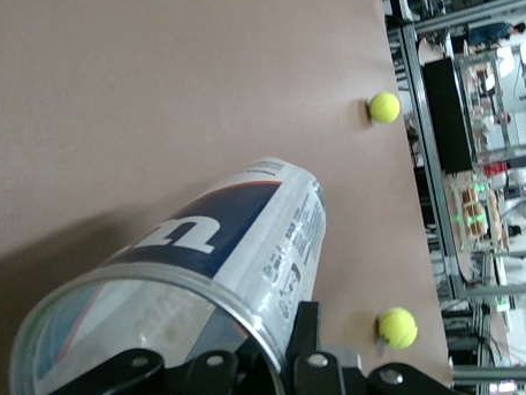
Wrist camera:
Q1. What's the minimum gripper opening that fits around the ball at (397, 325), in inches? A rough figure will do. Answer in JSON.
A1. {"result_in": 3}

